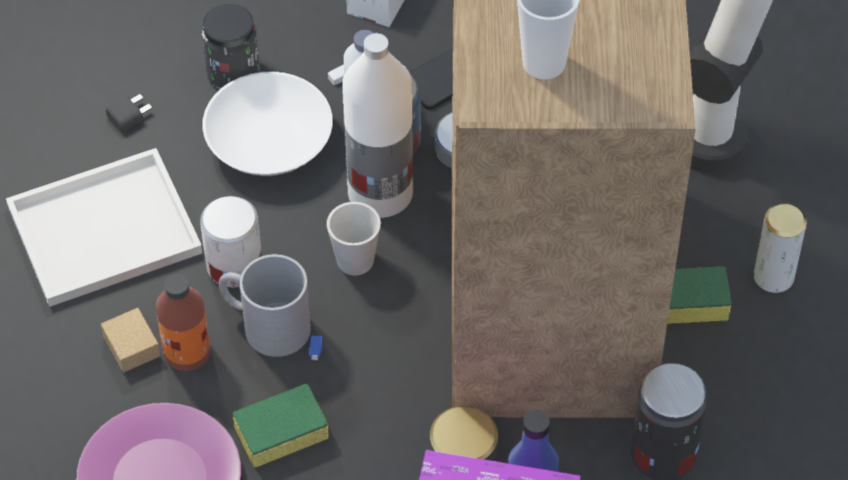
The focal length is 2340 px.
dist the spot at [670, 405] to the jar seen at [668, 421]: 0.02 m
the box seen at [130, 340] distance from viewpoint: 3.01 m
the jar seen at [668, 421] z distance from camera: 2.81 m
